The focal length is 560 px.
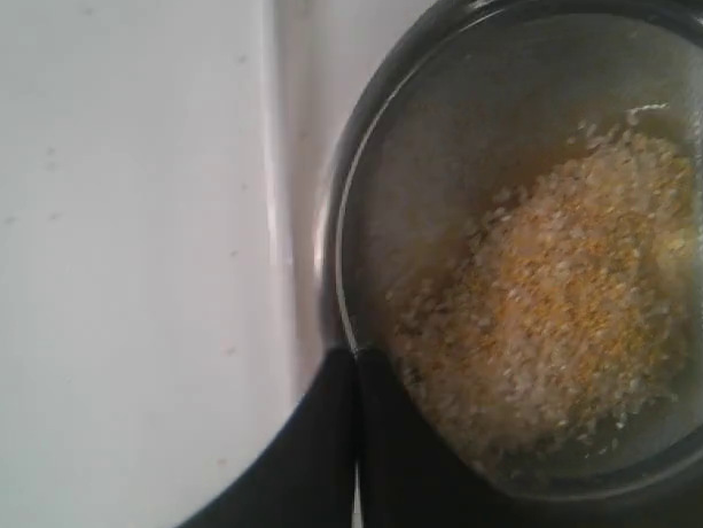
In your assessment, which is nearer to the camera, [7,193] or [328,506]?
[328,506]

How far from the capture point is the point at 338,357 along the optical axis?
0.11 meters

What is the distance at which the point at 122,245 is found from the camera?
214 mm

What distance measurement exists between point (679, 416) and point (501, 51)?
0.534 feet

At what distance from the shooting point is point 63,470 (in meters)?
0.22

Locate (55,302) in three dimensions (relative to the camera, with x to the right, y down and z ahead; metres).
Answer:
(-0.110, 0.014, 0.213)

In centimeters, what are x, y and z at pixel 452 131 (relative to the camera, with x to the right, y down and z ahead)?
(4.0, -5.3, 22.3)

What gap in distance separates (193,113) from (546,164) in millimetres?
139

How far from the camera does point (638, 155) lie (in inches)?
8.72

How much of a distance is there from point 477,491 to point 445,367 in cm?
15.1

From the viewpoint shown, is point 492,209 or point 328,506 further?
point 492,209

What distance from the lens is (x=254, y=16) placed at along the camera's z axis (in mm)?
214

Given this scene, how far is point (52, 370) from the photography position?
0.703 feet

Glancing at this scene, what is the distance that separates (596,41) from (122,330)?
216 millimetres

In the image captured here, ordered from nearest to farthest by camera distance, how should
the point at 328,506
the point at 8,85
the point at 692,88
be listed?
the point at 328,506 → the point at 8,85 → the point at 692,88

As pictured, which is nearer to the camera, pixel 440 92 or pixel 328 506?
pixel 328 506

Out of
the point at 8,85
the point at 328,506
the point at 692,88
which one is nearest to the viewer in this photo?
the point at 328,506

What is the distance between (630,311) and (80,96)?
22.0 centimetres

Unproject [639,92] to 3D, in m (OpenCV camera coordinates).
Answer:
(0.114, -0.068, 0.224)

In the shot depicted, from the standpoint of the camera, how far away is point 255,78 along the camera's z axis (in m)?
0.22

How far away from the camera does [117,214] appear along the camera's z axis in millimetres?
213

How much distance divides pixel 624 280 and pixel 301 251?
0.12 meters

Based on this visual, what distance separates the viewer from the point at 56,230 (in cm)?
21.1
